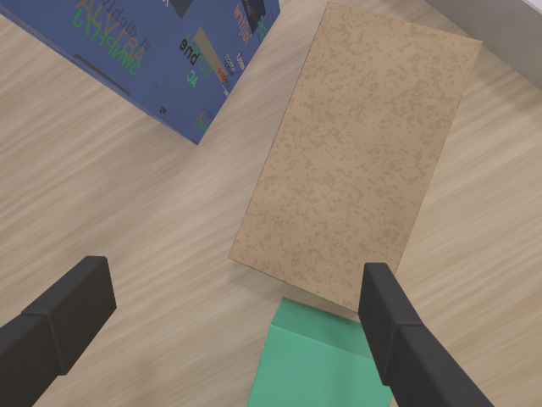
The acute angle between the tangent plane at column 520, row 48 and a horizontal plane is 90 deg.
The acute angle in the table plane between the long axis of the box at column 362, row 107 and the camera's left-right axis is 68 deg.
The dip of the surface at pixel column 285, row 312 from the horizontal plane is 90 deg.
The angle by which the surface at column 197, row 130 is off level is 90 deg.
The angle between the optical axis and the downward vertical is 9 deg.
